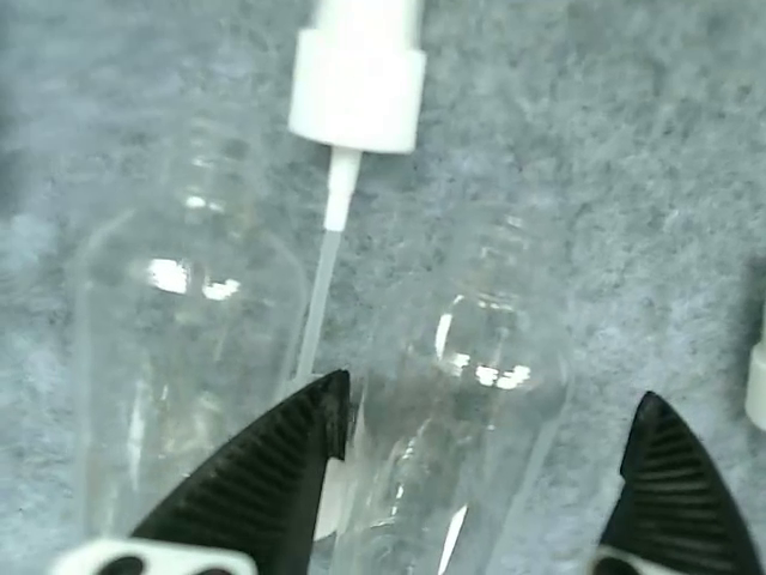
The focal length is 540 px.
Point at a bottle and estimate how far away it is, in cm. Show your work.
Location: (459, 416)
Endpoints: (370, 373), (558, 418)
Size in the image = √((558 − 370)² + (418 − 373)²) = 193 px
True size ≈ 5.2 cm
Depth = focal length × true size / size in the image = 540 × 5.2 / 193 = 14.5 cm
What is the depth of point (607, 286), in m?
0.126
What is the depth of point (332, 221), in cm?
12.0
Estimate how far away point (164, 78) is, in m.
0.106
